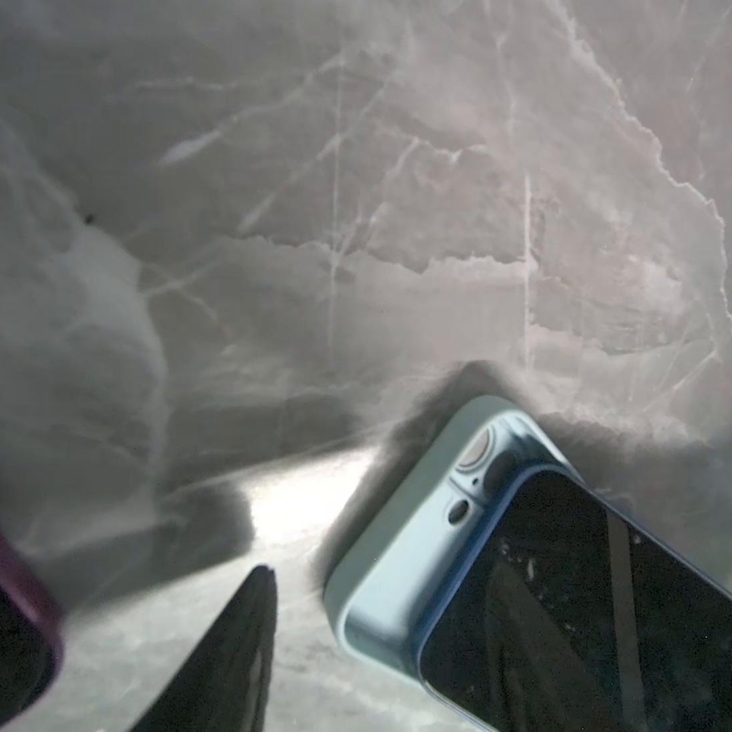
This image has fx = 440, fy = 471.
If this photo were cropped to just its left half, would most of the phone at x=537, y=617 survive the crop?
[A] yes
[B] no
B
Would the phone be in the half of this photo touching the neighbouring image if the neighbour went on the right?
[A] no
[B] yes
B
